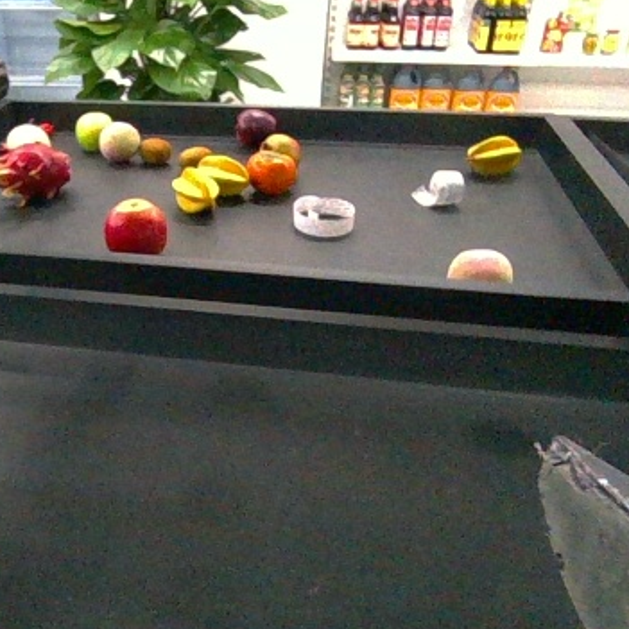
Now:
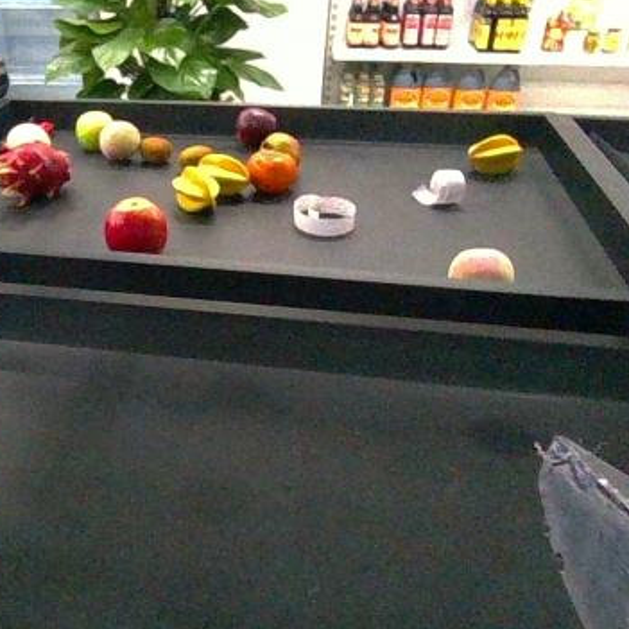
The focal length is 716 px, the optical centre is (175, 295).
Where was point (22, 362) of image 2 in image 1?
[22, 363]
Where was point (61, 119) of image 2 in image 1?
[61, 120]
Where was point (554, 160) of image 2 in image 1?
[553, 161]
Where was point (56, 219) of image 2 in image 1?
[56, 220]
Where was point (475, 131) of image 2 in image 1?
[474, 132]
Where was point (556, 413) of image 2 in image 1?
[555, 413]
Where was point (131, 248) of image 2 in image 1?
[131, 249]
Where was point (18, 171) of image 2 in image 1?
[18, 172]
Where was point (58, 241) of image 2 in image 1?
[58, 242]
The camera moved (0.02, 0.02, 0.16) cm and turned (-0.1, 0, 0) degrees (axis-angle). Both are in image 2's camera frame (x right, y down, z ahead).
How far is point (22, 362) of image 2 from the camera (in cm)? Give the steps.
Same point in image 1: (22, 363)
Lens distortion: small
Without the rotation = (22, 363) rotated by (0.1, 0, 0) degrees = (22, 362)
Disparity in x = 22 - 22 = 0 px, too small to triangulate
Depth by eye ≈ 85.7 cm
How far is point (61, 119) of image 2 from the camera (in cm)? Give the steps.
Same point in image 1: (61, 120)
Lens distortion: small
Without the rotation = (61, 120) rotated by (0.1, 0, 0) degrees = (61, 119)
Disparity in x = 61 - 61 = 0 px, too small to triangulate
Depth by eye ≈ 169.4 cm
